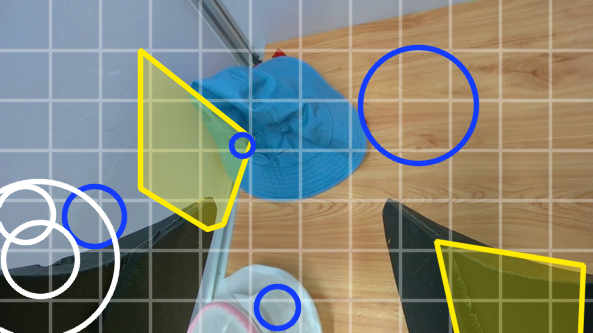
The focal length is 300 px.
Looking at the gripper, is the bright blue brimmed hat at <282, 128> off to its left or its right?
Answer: Left.
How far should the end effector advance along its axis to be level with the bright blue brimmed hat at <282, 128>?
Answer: 9.1 inches.
